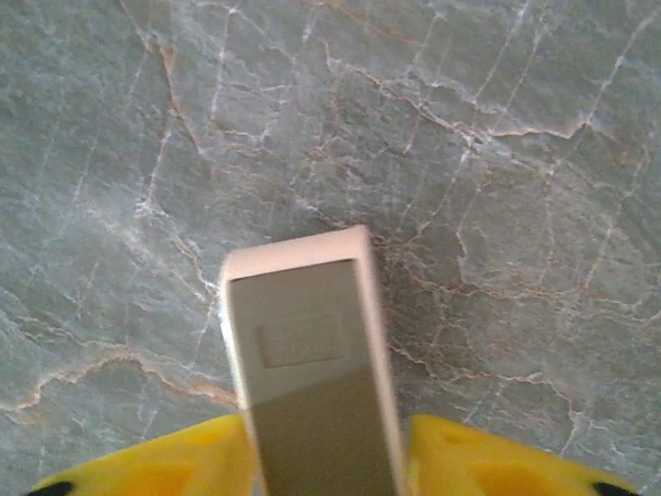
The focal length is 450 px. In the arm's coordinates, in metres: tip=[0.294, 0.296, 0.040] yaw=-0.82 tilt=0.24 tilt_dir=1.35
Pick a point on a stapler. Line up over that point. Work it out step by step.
Stapler: pixel (309, 341)
Going straight down, the gripper lands at: (332, 435)
Gap right in the picture: about -0.003 m
Gap up in the picture: about 0.025 m
Picture right, in the arm's axes = (cos(yaw), sin(yaw)) = (cos(-0.82), sin(-0.82)) = (0.682, -0.731)
Picture up, in the arm's axes = (-sin(yaw), cos(yaw)) = (0.731, 0.682)
Move = gap right * picture right + gap up * picture up = -0.003 * (0.682, -0.731) + 0.025 * (0.731, 0.682) = (0.016, 0.019) m
New position = tip + move = (0.294, 0.296) + (0.016, 0.019) = (0.310, 0.315) m
Distance to move = sqrt(0.016^2 + 0.019^2) = 0.025 m
Lined up already (within 0.02 m)? 0.025 >= 0.02, so no
